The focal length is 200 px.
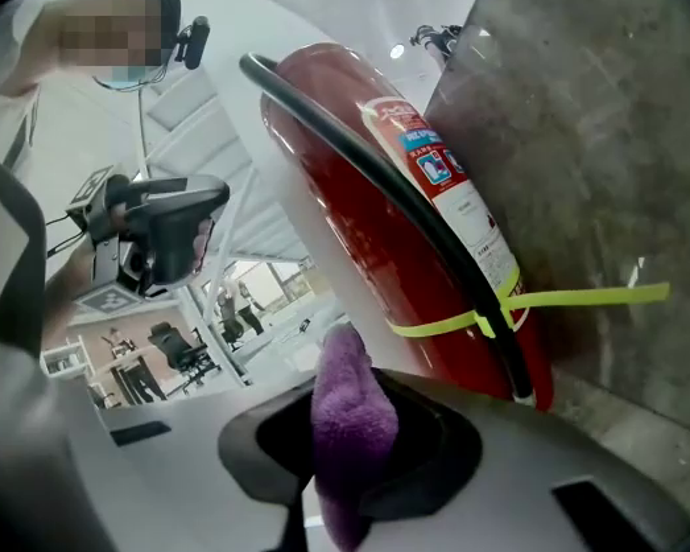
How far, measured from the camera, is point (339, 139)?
0.292 ft

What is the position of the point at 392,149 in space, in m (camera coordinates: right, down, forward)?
(0.029, -0.078, 0.108)

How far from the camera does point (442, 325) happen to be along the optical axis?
11.8cm

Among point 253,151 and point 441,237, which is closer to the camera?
point 441,237

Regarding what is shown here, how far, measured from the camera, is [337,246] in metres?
0.246

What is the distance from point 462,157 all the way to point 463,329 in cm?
13.3

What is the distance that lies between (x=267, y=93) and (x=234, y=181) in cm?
111.6

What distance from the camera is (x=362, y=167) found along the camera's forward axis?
0.091m

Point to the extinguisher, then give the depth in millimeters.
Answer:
(381, 214), 117 millimeters

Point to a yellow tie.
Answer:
(525, 301)

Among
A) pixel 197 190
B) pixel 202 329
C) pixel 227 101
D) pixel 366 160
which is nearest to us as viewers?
pixel 366 160

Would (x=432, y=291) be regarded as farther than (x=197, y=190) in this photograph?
No

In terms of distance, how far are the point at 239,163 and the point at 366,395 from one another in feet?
3.734

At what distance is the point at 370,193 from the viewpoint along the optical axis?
0.116m

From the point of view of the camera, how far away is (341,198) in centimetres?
12.9

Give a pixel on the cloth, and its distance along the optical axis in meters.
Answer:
(351, 423), 0.065 meters

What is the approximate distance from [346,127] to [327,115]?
1.2 cm

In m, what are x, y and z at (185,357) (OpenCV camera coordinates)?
(-1.972, 1.005, 2.019)

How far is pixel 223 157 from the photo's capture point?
0.769 meters

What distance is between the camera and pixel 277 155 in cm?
25.1
